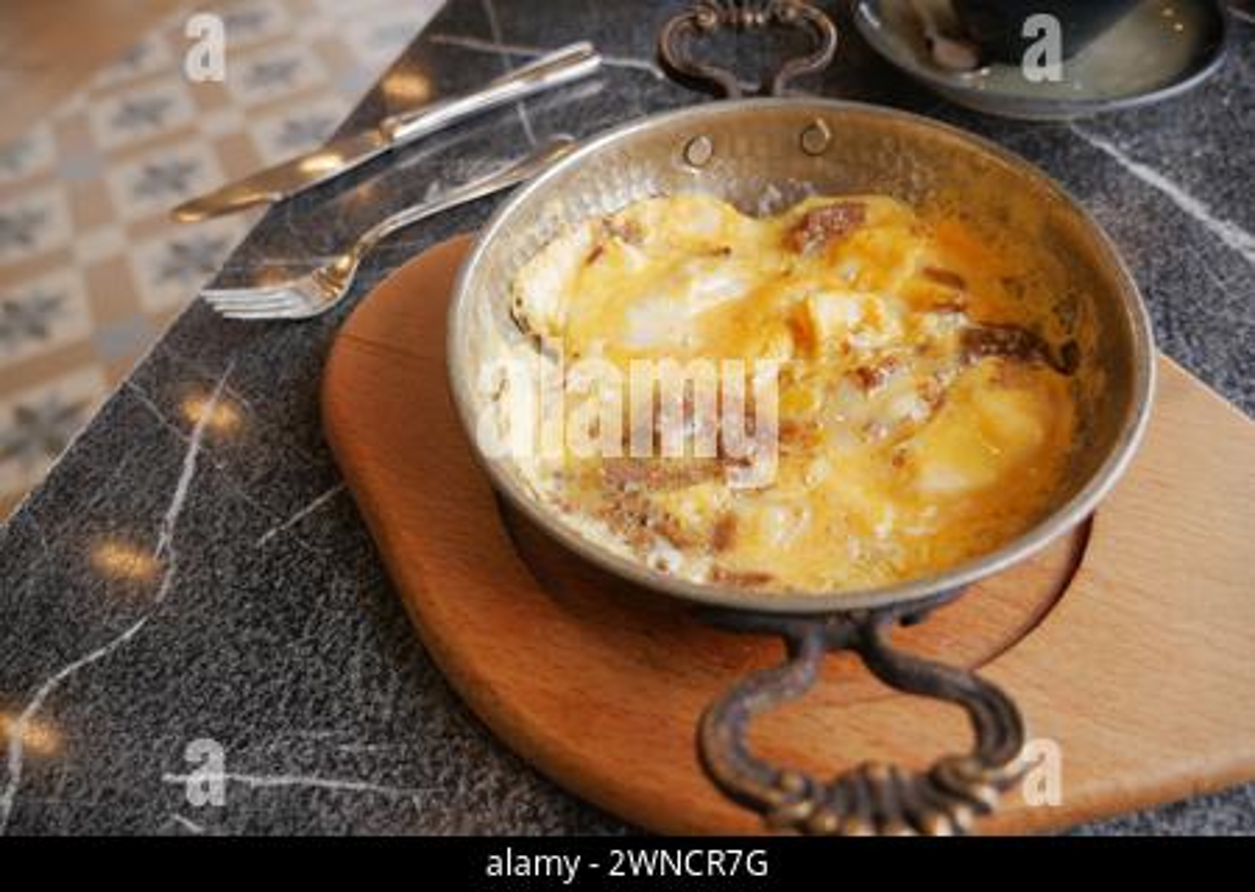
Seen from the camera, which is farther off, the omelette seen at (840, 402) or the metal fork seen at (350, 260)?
Farther: the metal fork
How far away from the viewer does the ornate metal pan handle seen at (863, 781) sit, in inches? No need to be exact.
Approximately 17 in.
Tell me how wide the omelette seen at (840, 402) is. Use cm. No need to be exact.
16 cm wide.
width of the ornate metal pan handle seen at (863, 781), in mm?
Close to 73 mm.
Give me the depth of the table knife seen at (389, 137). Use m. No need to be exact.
0.67 m.
